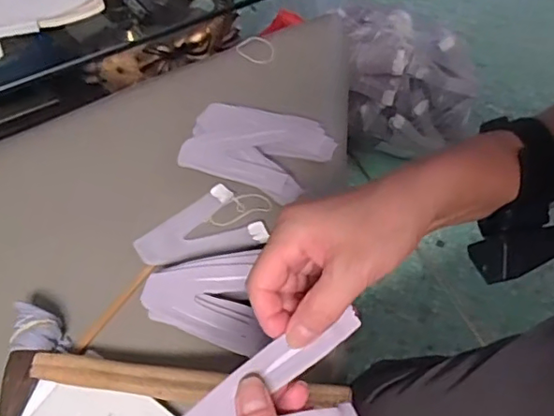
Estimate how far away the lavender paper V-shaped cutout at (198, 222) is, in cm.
56.6
